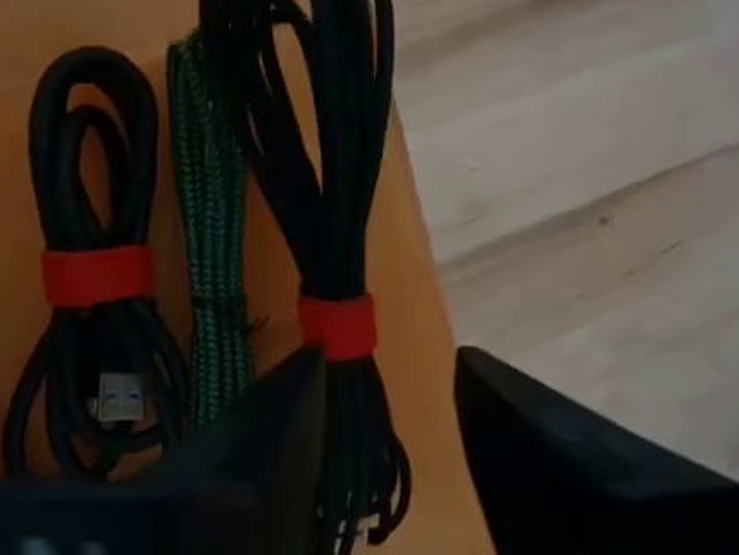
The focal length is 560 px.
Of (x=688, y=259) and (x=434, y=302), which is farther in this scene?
(x=688, y=259)

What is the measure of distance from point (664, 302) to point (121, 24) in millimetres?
240

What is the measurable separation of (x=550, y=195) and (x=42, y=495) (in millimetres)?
217

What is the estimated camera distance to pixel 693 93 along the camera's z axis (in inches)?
9.72

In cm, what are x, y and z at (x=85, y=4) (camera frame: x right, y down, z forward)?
(-8.4, -8.1, 16.0)

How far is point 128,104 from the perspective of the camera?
0.479 ft

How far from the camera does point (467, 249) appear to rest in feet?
0.70

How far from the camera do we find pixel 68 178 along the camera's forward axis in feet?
0.45

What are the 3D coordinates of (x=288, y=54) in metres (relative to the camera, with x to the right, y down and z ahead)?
(-0.026, -0.072, 0.177)

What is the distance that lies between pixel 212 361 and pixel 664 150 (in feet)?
0.68

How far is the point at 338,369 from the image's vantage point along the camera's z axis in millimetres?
145

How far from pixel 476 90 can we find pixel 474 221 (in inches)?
1.91

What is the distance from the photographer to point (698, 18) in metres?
0.24

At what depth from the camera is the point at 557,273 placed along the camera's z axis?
230 millimetres

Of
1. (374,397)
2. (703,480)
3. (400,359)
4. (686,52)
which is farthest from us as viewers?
(686,52)

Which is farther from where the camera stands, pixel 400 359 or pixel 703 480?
pixel 400 359

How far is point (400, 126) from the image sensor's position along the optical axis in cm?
19.9
